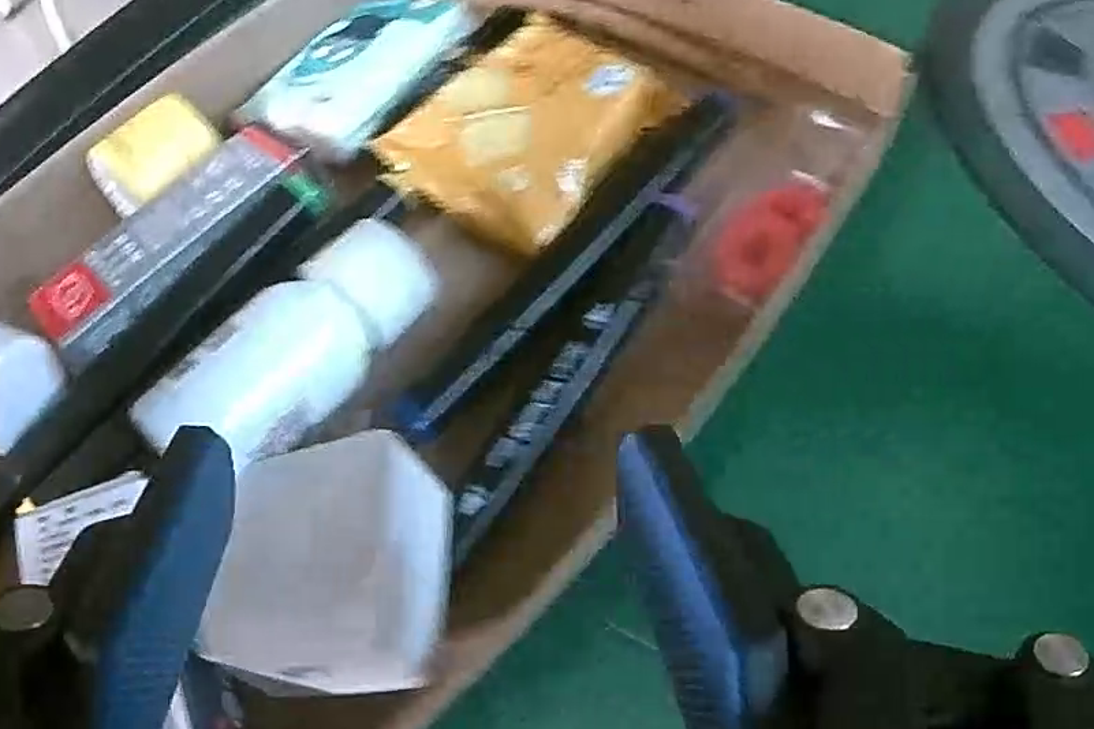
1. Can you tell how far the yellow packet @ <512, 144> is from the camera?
About 9.4 inches
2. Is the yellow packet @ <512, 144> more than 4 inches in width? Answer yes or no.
No
